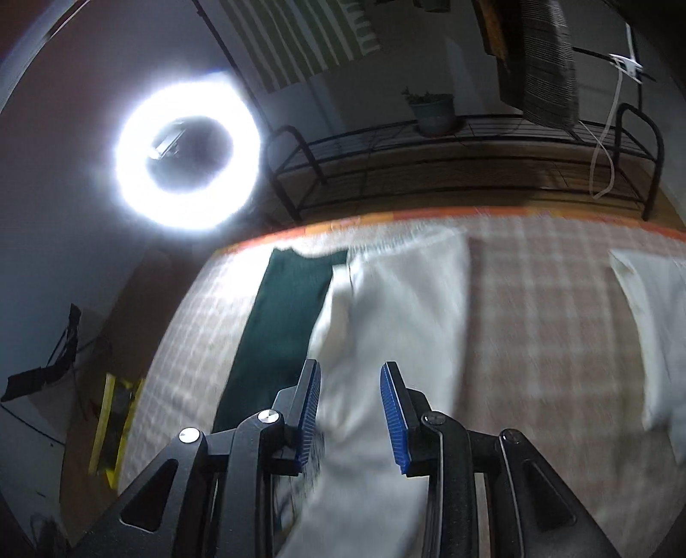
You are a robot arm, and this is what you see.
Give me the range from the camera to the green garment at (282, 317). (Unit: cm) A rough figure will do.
The camera is 32 centimetres from the green garment at (282, 317).
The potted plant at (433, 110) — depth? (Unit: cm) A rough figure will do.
Close to 61 centimetres.
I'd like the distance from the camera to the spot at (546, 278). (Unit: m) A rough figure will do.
The spot at (546, 278) sits about 0.21 metres away.
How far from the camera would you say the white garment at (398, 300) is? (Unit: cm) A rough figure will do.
Close to 27 centimetres.
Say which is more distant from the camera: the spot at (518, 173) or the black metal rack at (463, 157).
The black metal rack at (463, 157) is deeper.
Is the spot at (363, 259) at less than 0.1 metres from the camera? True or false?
False.
